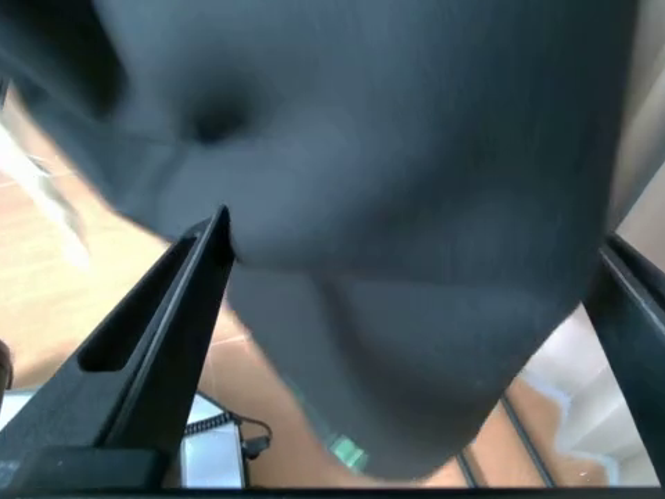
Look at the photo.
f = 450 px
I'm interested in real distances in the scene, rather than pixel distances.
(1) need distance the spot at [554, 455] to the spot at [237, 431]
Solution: Approx. 0.743 meters.
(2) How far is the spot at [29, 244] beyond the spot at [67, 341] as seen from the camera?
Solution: Approx. 0.193 meters.
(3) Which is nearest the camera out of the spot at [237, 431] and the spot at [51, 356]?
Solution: The spot at [237, 431].
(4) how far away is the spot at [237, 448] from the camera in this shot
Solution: Approx. 0.818 meters.
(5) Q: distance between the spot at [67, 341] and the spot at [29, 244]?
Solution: Approx. 0.390 meters.
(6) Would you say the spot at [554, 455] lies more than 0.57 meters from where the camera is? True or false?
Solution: True.
